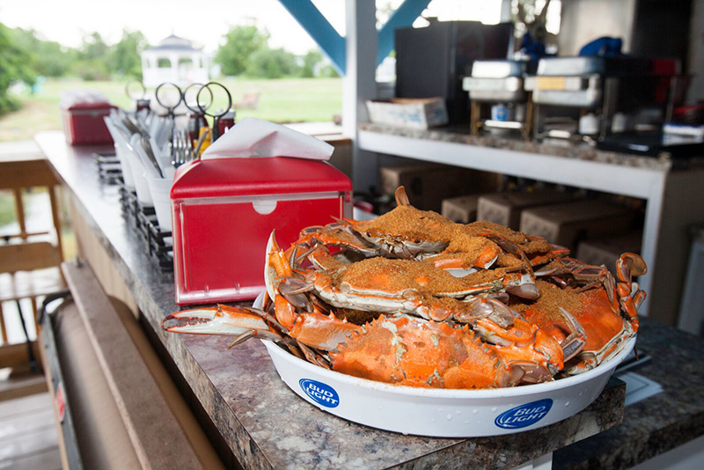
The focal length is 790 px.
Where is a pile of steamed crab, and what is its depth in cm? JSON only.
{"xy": [434, 303], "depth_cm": 63.5}
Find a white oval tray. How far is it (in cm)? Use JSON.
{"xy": [442, 401], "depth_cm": 60.7}
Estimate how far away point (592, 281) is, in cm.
72.8
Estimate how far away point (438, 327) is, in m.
0.620
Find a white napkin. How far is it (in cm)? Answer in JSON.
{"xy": [267, 142], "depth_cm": 93.5}
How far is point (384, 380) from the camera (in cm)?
61.9
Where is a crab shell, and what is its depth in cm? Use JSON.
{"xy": [430, 356], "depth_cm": 61.4}
